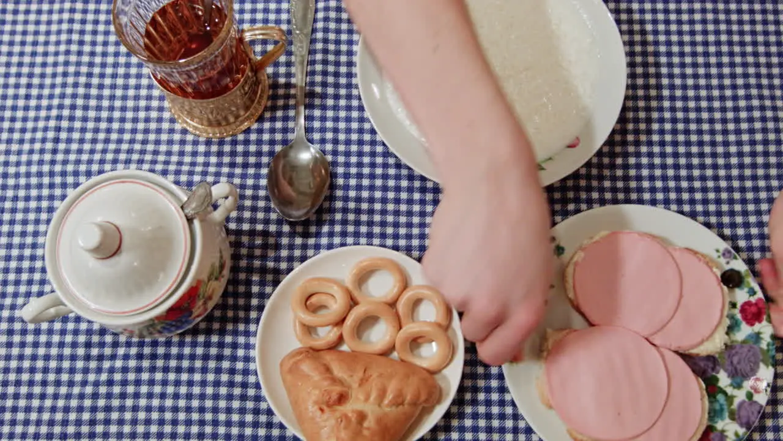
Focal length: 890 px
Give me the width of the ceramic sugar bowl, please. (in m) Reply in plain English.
Looks like 0.152 metres.
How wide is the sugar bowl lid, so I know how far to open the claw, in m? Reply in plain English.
About 0.099 metres, judging by the image.
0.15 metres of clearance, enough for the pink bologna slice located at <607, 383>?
yes
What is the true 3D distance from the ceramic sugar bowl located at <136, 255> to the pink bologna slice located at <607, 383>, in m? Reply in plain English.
Around 0.364 metres, point to point.
